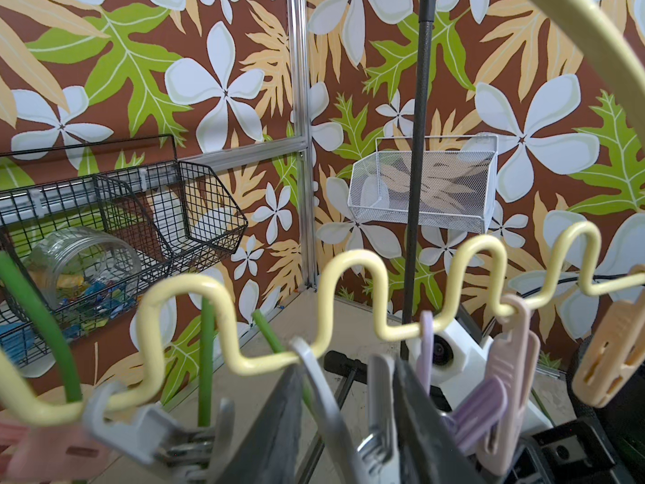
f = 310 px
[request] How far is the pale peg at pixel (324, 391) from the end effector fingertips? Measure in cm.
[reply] The gap between the jaw tips and the pale peg at pixel (324, 391) is about 0.9 cm.
